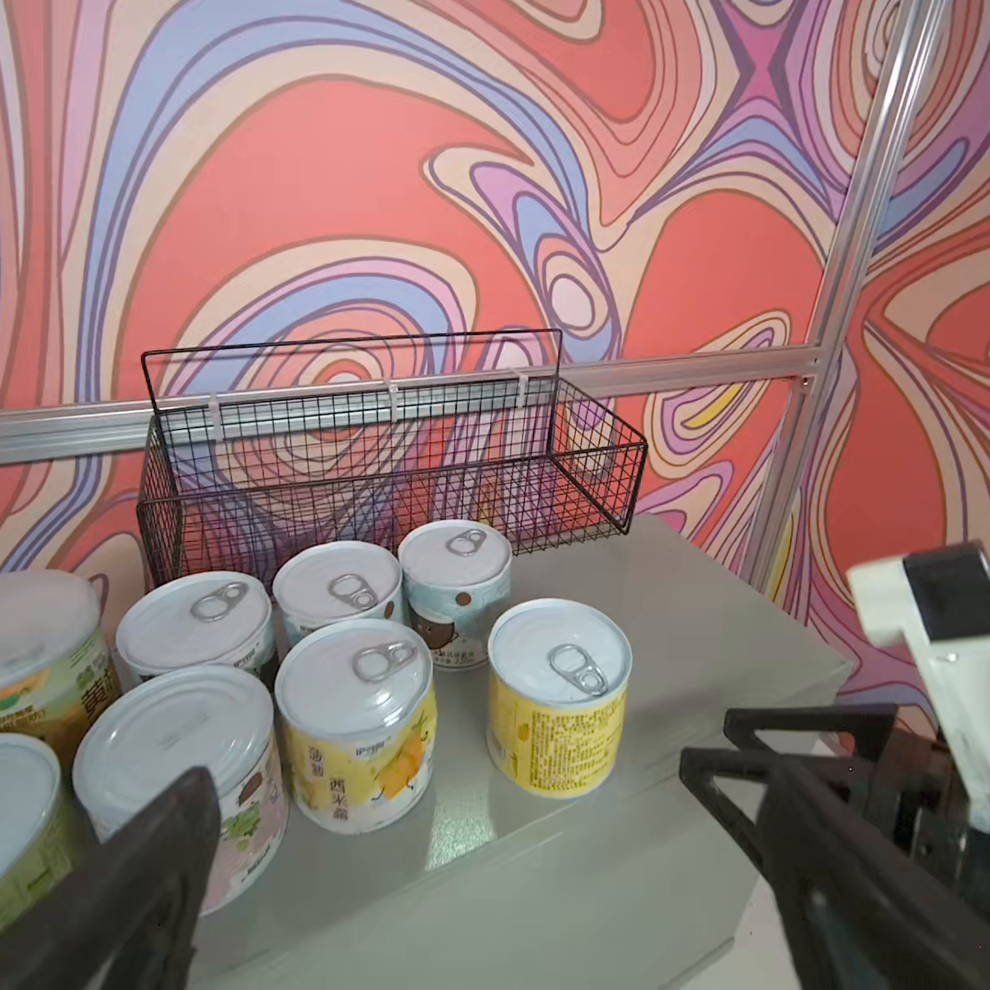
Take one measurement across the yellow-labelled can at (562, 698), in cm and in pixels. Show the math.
Physical size ≈ 6.7 cm
Opposite edges: (489, 689), (624, 707)
Size in pixels = √((624 − 489)² + (707 − 689)²) = 136 px
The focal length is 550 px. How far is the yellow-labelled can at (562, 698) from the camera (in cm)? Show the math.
Depth = focal length × physical size ÷ size in pixels = 550 × 6.7 ÷ 136 = 27.1 cm
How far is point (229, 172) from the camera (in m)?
0.437
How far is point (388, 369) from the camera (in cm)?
54.9
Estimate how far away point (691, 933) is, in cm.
46.7
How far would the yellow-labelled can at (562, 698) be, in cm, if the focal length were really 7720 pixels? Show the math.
Depth = focal length × physical size ÷ size in pixels = 7720 × 6.7 ÷ 136 = 380.3 cm
